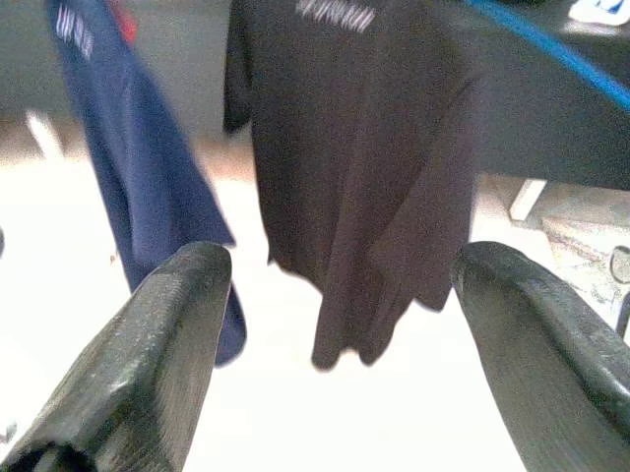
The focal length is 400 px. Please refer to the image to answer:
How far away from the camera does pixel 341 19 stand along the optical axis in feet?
1.179

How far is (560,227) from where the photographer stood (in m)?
1.118

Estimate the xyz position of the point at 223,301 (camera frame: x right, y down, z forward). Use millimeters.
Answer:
(-23, 17, 98)

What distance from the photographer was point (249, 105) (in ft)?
1.804

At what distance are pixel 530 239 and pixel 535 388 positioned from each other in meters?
1.159

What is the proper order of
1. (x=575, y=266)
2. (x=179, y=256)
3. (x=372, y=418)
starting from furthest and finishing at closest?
(x=575, y=266), (x=372, y=418), (x=179, y=256)

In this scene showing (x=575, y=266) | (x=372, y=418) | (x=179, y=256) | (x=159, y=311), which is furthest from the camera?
(x=575, y=266)

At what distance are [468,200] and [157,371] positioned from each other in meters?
0.336

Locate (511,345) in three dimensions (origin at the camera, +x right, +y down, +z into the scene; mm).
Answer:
(37, 21, 76)

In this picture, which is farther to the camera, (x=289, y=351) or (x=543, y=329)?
(x=289, y=351)

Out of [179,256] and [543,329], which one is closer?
[543,329]

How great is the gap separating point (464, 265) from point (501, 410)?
34 mm

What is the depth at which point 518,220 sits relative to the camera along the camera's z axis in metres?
1.140

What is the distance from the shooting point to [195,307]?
0.072m

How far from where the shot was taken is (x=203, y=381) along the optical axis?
81 millimetres

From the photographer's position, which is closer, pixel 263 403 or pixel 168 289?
pixel 168 289

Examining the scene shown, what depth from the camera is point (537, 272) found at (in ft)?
0.257

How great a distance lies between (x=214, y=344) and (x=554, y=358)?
0.223 feet

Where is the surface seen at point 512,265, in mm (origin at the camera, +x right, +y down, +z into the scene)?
(41, 7, 83)

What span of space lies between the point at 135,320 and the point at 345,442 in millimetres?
787

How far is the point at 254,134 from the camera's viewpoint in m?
0.568

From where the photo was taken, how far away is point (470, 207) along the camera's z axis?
356 millimetres

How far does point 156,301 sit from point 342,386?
0.814 meters
